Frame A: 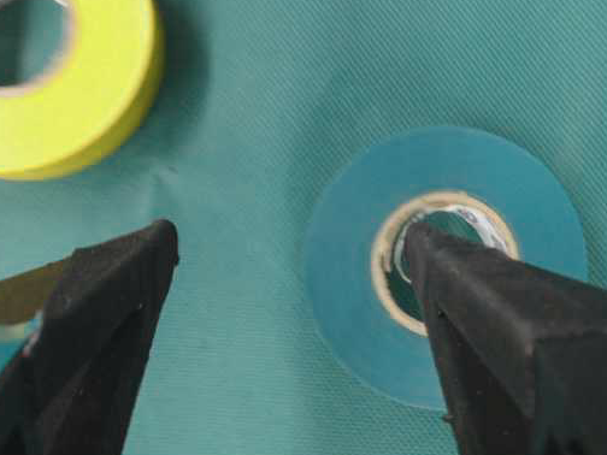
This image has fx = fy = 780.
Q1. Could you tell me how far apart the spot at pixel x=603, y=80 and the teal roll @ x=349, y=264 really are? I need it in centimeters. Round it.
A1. 9 cm.

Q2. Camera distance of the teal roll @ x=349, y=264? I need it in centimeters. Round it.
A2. 20 cm.

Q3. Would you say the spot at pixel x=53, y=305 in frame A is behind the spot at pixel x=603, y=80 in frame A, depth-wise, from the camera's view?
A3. No.

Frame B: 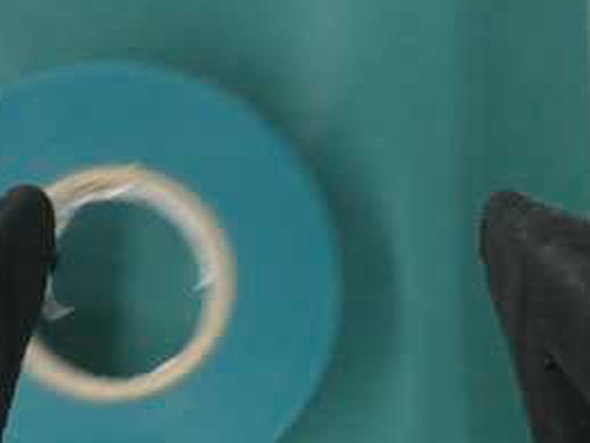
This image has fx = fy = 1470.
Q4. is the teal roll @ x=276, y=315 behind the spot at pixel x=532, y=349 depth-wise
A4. Yes.

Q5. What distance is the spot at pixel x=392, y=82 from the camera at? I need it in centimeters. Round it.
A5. 26 cm.

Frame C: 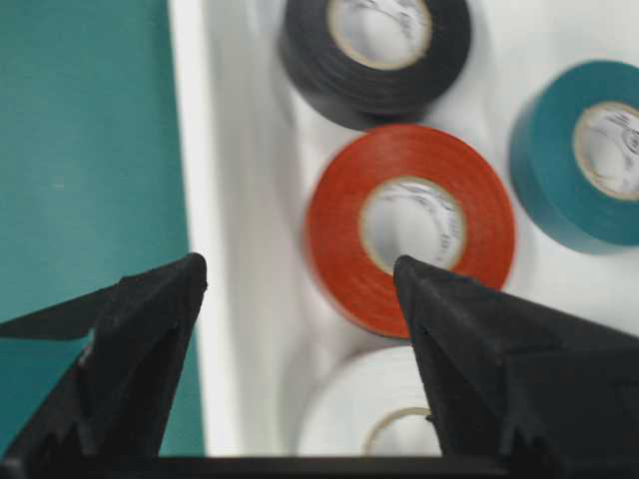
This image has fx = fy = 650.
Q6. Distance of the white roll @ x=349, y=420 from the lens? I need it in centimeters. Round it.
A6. 21 cm.

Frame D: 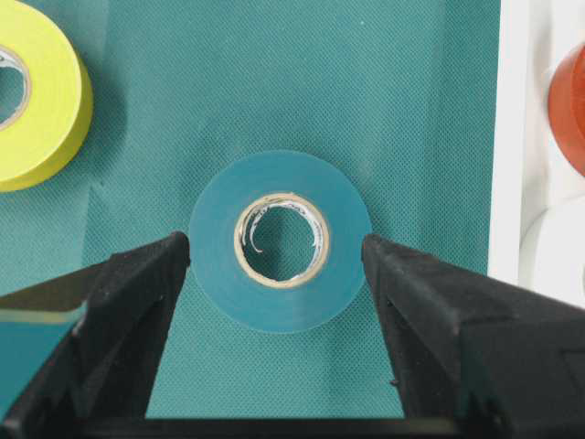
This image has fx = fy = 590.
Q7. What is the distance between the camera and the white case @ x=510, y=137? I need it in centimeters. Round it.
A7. 21 cm.

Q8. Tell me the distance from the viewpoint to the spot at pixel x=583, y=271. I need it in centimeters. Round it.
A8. 24 cm.

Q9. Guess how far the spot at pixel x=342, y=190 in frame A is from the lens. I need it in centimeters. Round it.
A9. 20 cm.

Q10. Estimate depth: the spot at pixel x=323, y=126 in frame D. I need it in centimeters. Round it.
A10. 25 cm.

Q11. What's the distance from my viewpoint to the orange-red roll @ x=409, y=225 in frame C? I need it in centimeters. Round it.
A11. 24 cm.

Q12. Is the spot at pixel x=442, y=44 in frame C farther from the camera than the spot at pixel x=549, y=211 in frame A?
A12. Yes.

